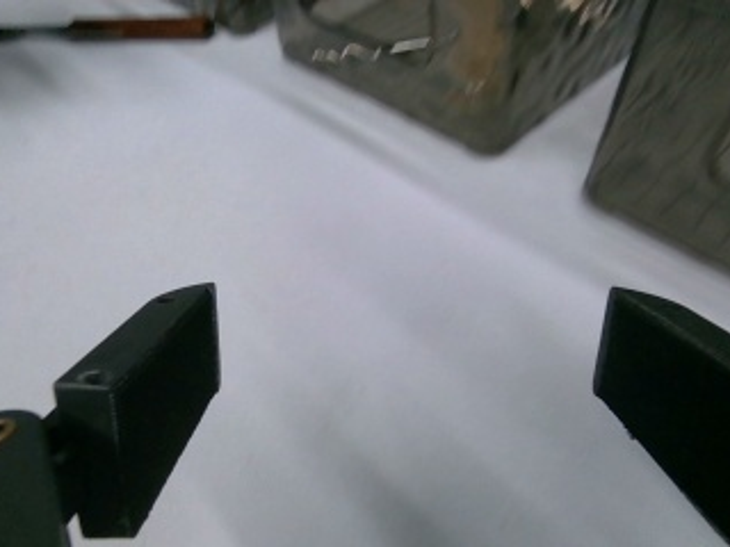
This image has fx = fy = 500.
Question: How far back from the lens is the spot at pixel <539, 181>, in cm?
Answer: 20.0

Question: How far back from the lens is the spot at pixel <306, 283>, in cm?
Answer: 17.8

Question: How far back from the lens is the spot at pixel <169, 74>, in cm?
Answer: 28.3

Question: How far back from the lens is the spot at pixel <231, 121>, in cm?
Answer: 24.6

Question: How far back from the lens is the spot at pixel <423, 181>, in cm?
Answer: 20.6

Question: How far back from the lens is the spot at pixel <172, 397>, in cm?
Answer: 7.7

